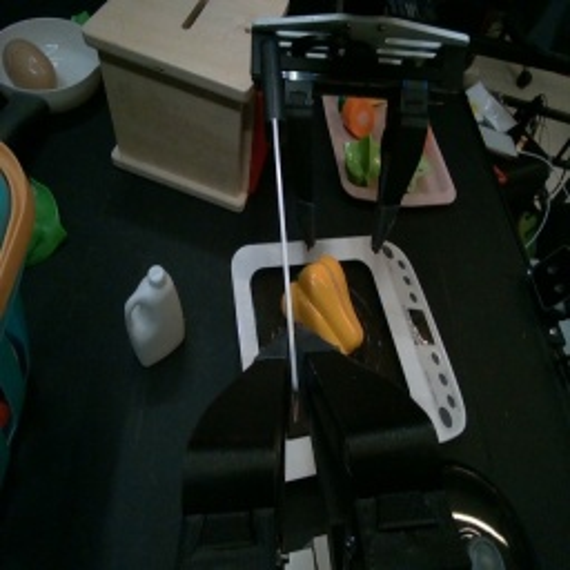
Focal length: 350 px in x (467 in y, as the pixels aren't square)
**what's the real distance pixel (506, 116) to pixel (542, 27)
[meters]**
It's about 0.158 m.

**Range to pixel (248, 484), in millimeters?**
Close to 70 mm.

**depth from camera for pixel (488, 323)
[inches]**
13.2 in from the camera.

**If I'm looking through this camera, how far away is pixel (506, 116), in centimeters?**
Estimated at 72.4 cm.

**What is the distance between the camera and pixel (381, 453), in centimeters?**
7.2 cm, roughly.

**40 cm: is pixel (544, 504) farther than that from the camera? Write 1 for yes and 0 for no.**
0

